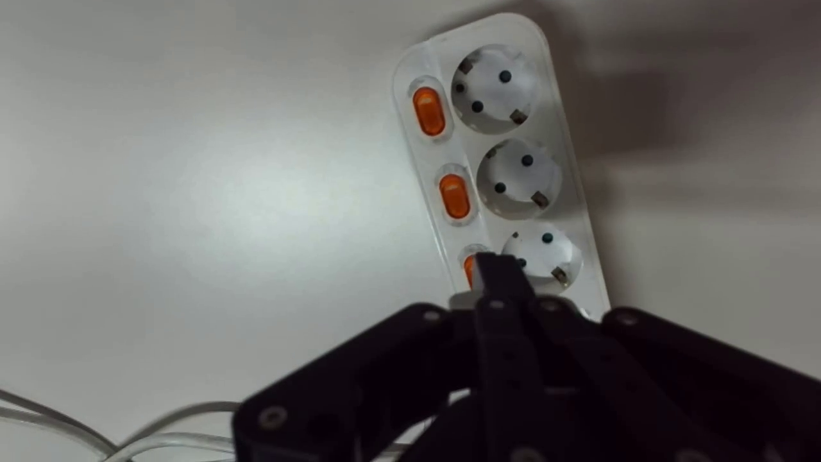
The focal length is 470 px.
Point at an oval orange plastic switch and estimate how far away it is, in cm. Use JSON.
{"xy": [426, 97], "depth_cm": 21.6}
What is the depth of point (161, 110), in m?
0.264
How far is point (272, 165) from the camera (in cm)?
26.9
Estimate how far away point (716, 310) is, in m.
0.281
